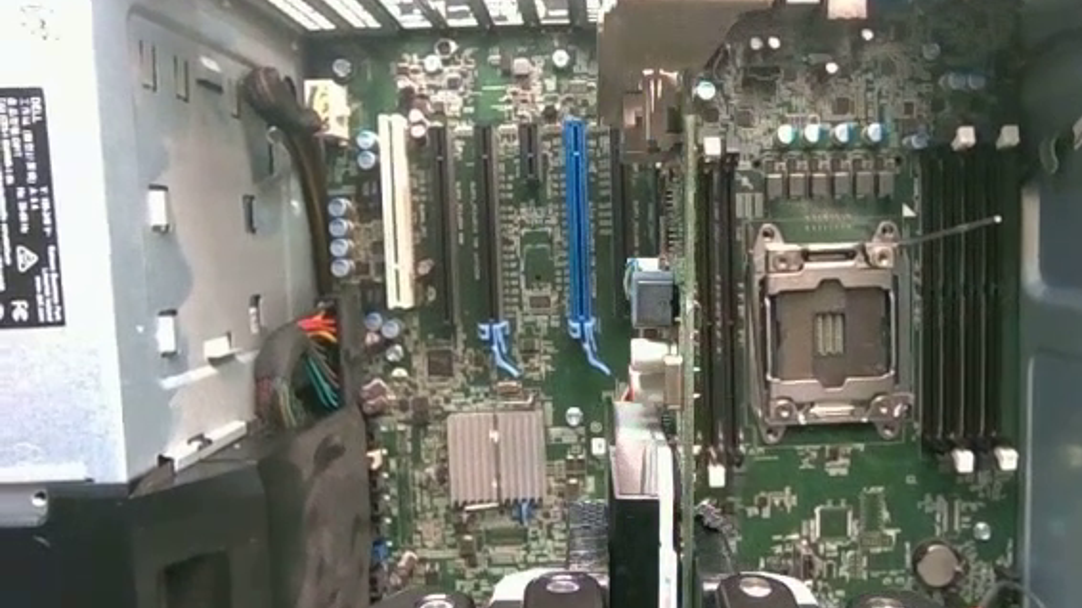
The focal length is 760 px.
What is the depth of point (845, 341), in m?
0.352
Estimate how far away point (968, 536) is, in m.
0.362
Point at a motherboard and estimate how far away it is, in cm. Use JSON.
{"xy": [524, 257], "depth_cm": 34.9}
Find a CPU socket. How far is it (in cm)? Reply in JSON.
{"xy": [826, 333], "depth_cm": 35.1}
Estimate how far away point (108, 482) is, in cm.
20.6
